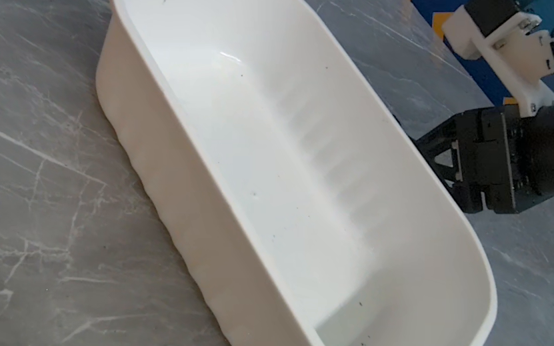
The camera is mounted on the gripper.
Taking depth into account, the spot at pixel <222, 48> and the spot at pixel <162, 192> are 15.0cm apart.
The 3D distance between the spot at pixel <419, 108> and the spot at pixel <460, 283> comes to 27.1cm.
Relative to the camera, the spot at pixel <460, 283> sits at a depth of 28.0cm.
The estimated depth of the spot at pixel <409, 75> from the camera is 54.8cm.
